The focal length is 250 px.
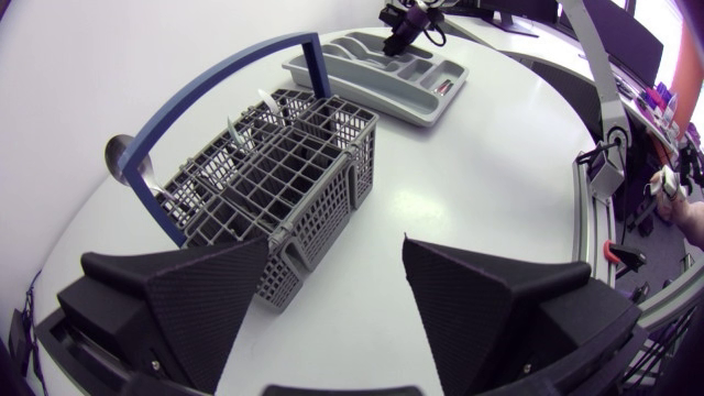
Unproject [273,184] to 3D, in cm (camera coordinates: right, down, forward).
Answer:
(-6.1, 0.4, 21.6)

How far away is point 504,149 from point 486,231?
18.5cm

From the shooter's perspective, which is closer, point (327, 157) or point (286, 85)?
point (327, 157)

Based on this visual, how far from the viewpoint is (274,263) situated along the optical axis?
0.644ft

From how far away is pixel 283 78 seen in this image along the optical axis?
0.583 metres

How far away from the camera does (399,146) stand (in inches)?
15.54

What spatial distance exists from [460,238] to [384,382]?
0.195 meters

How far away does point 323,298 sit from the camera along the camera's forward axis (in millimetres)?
253

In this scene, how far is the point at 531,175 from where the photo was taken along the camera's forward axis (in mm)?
335

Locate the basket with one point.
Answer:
(285,188)

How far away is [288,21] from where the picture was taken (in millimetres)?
722

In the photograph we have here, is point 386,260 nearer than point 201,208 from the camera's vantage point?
No

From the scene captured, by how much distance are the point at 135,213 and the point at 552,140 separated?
84.5 cm

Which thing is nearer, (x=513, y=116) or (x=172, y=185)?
(x=172, y=185)

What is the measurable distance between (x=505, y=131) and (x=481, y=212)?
217mm

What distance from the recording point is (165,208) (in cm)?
19.6

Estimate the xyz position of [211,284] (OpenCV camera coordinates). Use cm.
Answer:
(-3.8, 3.1, 6.1)

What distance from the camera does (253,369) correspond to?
0.200 metres
